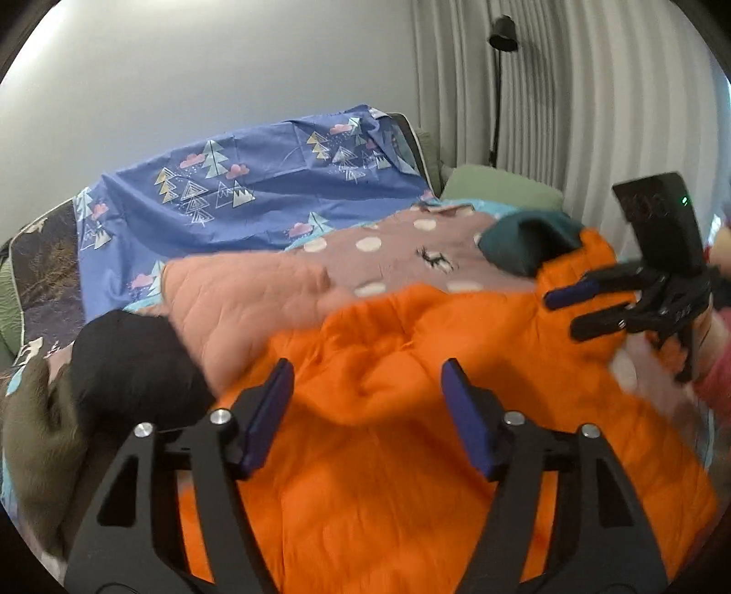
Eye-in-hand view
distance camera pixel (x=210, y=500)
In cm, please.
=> The z-distance from the camera to pixel (x=210, y=500) is 4.2 cm.
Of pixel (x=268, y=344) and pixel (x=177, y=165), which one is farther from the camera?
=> Between pixel (x=268, y=344) and pixel (x=177, y=165), the one that lies farther from the camera is pixel (x=177, y=165).
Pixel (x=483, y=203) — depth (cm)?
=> The z-distance from the camera to pixel (x=483, y=203) is 91.9 cm.
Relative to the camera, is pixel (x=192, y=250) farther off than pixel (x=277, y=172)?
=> Nope
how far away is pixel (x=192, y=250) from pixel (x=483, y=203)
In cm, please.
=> The straight-line distance between pixel (x=483, y=203) and pixel (x=192, y=250) is 102.2 cm.
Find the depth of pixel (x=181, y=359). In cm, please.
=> The camera is separated from pixel (x=181, y=359) by 25.2 cm.
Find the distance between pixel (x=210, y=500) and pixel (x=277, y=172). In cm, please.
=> The straight-line distance between pixel (x=210, y=500) and pixel (x=277, y=172) is 103.6 cm.
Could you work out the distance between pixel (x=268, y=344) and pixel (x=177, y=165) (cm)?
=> The distance from pixel (x=268, y=344) to pixel (x=177, y=165) is 91.1 cm.
